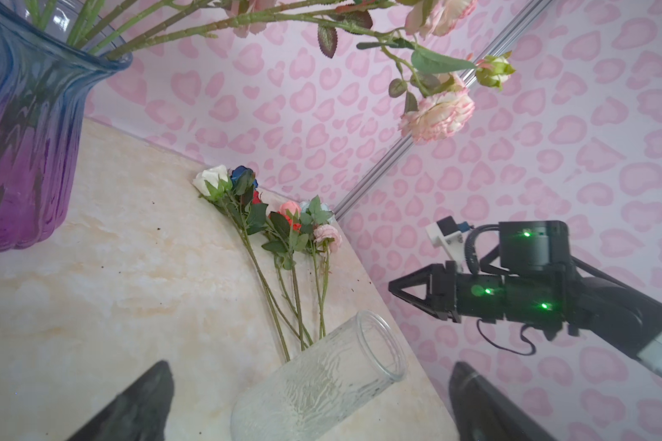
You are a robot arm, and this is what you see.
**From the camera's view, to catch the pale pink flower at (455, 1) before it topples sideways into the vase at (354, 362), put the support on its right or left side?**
Left.

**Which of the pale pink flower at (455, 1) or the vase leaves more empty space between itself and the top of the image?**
The vase.

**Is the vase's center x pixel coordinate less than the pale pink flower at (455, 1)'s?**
Yes.

